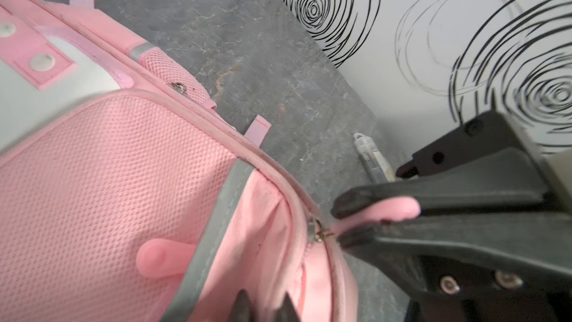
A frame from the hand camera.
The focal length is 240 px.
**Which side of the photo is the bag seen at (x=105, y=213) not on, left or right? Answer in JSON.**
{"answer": "right"}

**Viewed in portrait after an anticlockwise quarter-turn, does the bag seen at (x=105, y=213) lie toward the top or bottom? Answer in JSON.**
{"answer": "bottom"}

